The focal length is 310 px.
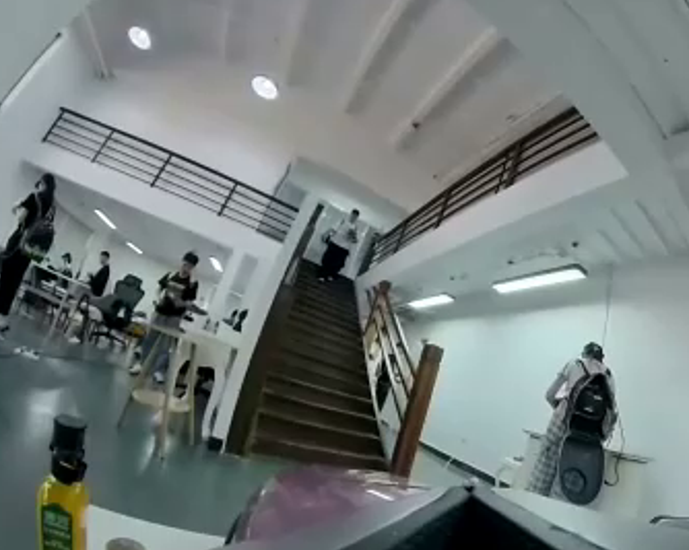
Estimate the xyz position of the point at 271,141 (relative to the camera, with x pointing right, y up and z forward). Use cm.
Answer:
(-171.0, 295.3, 720.9)

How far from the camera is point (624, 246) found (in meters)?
2.123

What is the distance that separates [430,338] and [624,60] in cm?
484.3

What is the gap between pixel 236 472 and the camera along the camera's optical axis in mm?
1901

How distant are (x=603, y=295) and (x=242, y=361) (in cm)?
332.6

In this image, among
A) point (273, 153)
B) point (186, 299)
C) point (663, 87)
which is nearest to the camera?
point (663, 87)

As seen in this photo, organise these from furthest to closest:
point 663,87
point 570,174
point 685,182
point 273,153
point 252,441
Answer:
1. point 273,153
2. point 252,441
3. point 570,174
4. point 685,182
5. point 663,87

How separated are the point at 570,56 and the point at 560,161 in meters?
1.236

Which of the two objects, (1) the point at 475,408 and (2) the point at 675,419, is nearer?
(2) the point at 675,419

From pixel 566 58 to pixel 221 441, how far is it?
10.149 ft

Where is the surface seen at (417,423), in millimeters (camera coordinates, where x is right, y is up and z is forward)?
(584, -1306, 2496)

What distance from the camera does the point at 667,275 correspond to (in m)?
1.783

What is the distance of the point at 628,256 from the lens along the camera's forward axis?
2189mm

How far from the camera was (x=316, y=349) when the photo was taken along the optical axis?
3994 mm

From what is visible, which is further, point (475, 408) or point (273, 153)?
point (273, 153)

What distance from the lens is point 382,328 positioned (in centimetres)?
424.8

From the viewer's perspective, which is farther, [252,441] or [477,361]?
[477,361]

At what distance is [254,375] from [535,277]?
8.610 ft

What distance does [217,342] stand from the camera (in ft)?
7.937

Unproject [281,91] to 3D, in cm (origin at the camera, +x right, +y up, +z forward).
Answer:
(-165.1, 423.9, 733.2)

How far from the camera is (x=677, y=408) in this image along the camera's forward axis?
1.266m

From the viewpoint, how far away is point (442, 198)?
15.470 feet

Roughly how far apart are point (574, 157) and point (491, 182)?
1.472m
